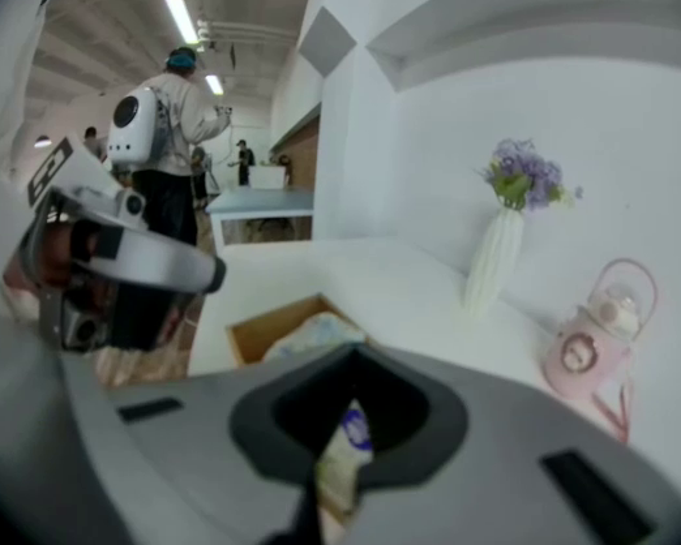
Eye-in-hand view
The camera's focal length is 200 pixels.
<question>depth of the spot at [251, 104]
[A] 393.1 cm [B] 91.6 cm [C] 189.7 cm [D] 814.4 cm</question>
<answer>A</answer>
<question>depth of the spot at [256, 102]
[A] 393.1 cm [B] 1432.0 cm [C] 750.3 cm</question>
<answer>A</answer>
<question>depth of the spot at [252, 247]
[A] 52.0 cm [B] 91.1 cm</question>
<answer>A</answer>
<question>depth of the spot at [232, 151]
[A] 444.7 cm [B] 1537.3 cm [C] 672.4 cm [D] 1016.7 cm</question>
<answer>A</answer>
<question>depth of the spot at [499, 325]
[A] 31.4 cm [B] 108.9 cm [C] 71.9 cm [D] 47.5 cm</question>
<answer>A</answer>
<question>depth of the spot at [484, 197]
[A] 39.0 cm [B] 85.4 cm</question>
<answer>A</answer>
